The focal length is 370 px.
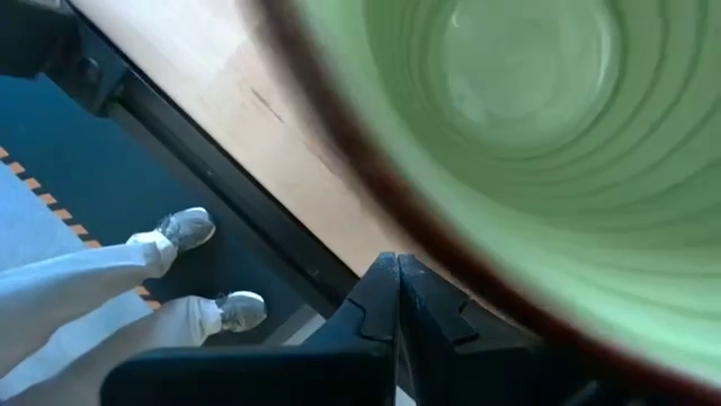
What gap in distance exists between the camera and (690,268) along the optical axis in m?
0.118

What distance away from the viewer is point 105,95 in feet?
0.433

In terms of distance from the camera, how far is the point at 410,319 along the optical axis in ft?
0.278

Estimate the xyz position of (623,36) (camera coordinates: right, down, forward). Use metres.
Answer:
(0.078, -0.050, 0.109)

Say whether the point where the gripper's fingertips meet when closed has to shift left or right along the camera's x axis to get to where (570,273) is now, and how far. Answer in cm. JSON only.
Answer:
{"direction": "right", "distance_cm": 6.0}

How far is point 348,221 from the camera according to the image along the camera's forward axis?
0.131 meters

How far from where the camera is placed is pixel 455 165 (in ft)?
0.418

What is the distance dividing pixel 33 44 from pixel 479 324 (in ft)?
0.512

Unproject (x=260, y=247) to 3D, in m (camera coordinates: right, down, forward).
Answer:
(-0.039, 0.016, 0.136)

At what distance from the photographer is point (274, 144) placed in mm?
130

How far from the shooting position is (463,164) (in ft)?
0.418

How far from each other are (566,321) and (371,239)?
0.242ft

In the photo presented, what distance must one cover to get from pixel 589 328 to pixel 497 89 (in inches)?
3.47

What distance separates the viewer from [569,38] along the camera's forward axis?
0.111 meters

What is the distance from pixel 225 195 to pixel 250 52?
5.2 centimetres

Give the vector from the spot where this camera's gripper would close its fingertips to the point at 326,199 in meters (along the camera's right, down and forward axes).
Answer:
(-0.025, -0.020, 0.022)

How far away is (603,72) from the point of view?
0.112 meters

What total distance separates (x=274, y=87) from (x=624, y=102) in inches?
4.49

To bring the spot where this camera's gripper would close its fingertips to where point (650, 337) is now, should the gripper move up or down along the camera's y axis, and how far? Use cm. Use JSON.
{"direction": "down", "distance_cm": 2.7}

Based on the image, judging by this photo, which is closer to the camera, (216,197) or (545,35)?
(545,35)

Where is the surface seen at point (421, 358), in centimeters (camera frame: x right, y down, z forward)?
(1.2, 3.2, 7.7)

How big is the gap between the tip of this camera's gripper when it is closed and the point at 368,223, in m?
0.026

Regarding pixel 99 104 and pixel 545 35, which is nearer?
pixel 545 35
